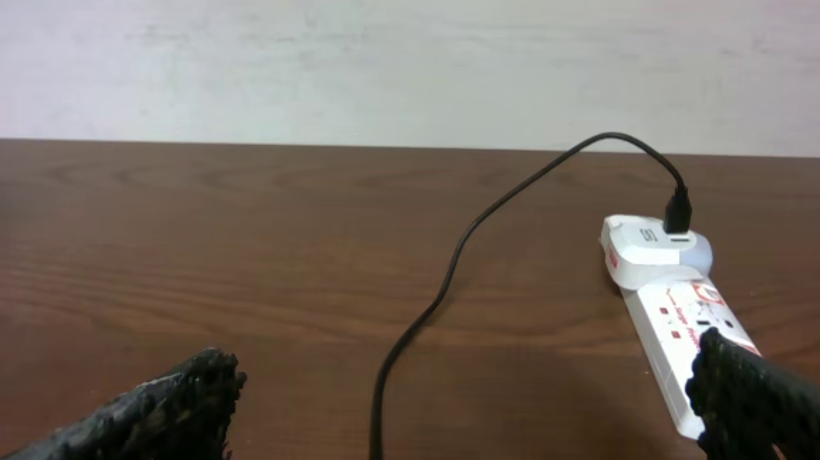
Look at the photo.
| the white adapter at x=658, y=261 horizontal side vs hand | right |
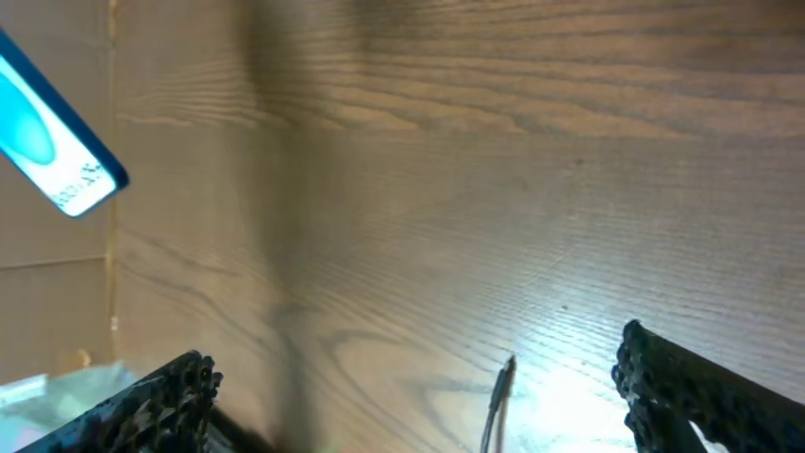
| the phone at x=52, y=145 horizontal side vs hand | left |
